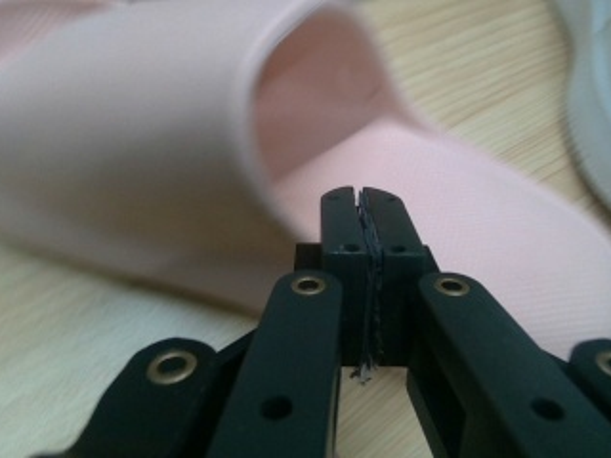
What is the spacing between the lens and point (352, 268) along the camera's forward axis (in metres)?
0.082

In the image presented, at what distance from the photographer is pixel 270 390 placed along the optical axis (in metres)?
0.054

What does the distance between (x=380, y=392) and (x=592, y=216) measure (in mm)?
137

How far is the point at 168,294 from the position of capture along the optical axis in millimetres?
147

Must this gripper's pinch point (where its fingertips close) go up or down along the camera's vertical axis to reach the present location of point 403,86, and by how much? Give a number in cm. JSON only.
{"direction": "up", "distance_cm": 7.0}

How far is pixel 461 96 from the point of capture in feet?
0.718

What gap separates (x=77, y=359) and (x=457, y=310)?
4.74 inches

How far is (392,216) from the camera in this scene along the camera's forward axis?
0.317 ft

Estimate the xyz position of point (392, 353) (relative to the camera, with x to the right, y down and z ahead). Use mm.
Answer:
(18, 26, 83)

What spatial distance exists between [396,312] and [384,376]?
7.1 cm

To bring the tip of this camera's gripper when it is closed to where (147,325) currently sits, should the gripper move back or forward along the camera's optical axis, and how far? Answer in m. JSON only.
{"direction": "forward", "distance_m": 0.034}

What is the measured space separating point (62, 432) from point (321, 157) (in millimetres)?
126

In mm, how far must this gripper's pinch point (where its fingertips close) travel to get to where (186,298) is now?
72

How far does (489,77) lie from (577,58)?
0.059 metres

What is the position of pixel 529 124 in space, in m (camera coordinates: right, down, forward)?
(0.121, -0.056, 0.216)

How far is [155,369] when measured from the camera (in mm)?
62

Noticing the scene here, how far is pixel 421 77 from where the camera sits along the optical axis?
0.726ft

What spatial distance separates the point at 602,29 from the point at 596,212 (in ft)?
0.337

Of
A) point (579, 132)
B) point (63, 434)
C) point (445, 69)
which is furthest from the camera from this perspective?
point (445, 69)

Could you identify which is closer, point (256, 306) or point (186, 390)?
point (186, 390)

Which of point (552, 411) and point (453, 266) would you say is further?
point (453, 266)

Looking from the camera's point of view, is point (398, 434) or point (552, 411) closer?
point (552, 411)

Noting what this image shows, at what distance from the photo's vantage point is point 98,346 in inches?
5.38

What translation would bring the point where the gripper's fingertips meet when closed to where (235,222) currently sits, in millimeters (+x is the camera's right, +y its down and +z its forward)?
(-29, 3, 3)

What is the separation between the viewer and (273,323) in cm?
6.6

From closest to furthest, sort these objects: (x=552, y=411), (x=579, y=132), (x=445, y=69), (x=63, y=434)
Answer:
(x=552, y=411), (x=63, y=434), (x=579, y=132), (x=445, y=69)

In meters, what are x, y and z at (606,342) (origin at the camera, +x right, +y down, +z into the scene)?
(0.047, 0.018, 0.061)
